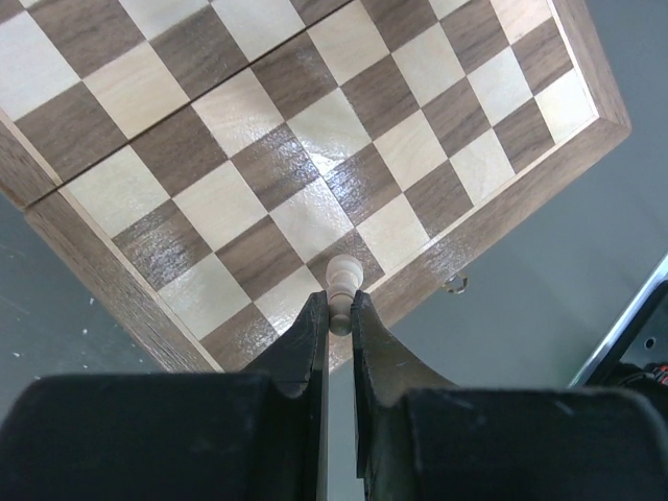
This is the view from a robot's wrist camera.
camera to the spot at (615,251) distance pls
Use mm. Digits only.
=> 281
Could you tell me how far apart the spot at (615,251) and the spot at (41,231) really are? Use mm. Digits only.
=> 335
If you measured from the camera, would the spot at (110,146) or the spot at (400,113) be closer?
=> spot at (110,146)
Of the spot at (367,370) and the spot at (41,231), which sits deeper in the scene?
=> spot at (41,231)
